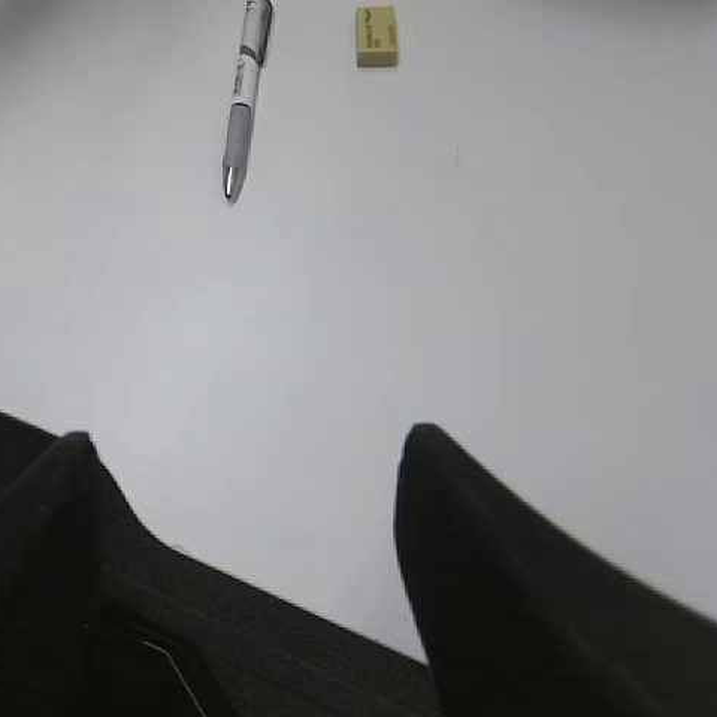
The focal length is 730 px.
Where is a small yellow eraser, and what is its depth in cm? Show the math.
Position in the image: (377, 26)
Edge pixels: (358, 37), (398, 35)
Apparent span = √((398 - 358)² + (37 - 35)²) = 40 px
True span ≈ 2.2 cm
Distance from the camera = focal length × true span / apparent span = 730 × 2.2 / 40 = 40.2 cm
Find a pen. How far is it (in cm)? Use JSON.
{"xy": [257, 26], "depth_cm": 41.2}
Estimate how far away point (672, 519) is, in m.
0.31
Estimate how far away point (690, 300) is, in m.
0.35
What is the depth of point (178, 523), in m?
0.32
